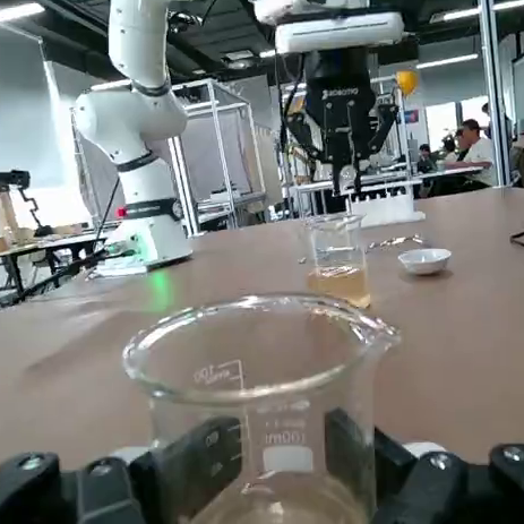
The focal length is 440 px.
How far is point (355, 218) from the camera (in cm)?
47.6
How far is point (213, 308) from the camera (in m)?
0.131
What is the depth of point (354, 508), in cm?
8.0
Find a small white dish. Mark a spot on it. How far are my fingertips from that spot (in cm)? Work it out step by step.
Where the fingertips would meet: at (288, 407), depth ≈ 15.6 cm
Small white dish: at (418, 260), depth ≈ 56.5 cm
Forward = object depth - fingertip depth = 56.5 - 15.6 = 40.9 cm
Right of the fingertips ≈ 14.4 cm
Down from the fingertips ≈ -4.6 cm
Straight-line distance = √(forward² + right² + down²) = √(40.9² + 14.4² + (-4.6)²) = 43.6 cm
